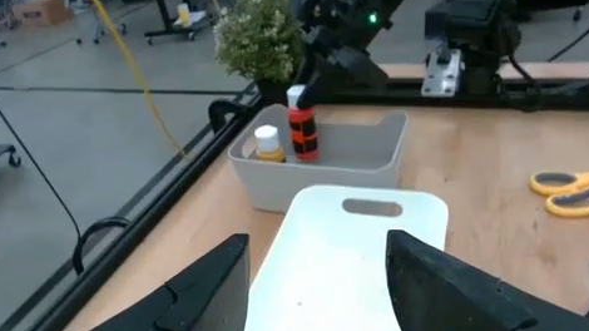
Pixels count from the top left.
Need the closer of the surface at (163,273) and the surface at (211,0) to the camera. Reply in plain English.
=> Going with the surface at (163,273).
Compute the depth of the surface at (260,72) in camera coordinates. Reply in plain English.
=> I'd say 60.4 centimeters.
Say how far the surface at (211,0) is from the surface at (16,203). Reply in plain English.
=> Straight line: 322.9 centimeters.
Say the depth of the surface at (140,45). Reply in plain English.
=> Maybe 442.1 centimeters.
distance camera the surface at (485,73)
Reply in plain English.
=> Roughly 62.3 centimeters.
